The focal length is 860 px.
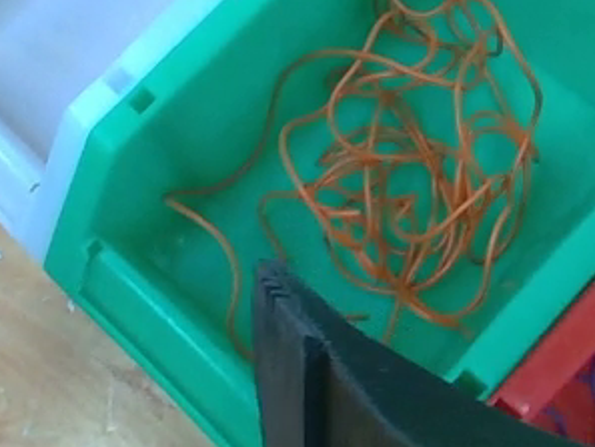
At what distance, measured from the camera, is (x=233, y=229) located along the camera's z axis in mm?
305

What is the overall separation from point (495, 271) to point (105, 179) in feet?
0.433

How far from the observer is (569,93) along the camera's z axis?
312mm

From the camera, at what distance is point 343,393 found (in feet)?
0.298

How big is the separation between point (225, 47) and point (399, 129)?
88 mm

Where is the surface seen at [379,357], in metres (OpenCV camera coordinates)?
(0.009, 0.015, 0.103)

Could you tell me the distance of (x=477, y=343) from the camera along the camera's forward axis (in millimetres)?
218

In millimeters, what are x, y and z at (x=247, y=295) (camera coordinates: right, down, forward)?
(-18, 24, 296)

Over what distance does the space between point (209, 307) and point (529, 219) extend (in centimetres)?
10.9

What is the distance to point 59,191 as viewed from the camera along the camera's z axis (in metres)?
0.253

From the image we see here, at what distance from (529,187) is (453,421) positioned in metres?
0.229

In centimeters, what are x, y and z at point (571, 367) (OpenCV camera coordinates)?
(6.2, 3.3, 21.5)

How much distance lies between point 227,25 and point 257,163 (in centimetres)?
7.8

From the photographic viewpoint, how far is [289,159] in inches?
12.11

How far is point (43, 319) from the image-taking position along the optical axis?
301 millimetres

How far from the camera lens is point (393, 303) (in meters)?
0.293

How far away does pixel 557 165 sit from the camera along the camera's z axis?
30.6cm

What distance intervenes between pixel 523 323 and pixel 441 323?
0.058 m
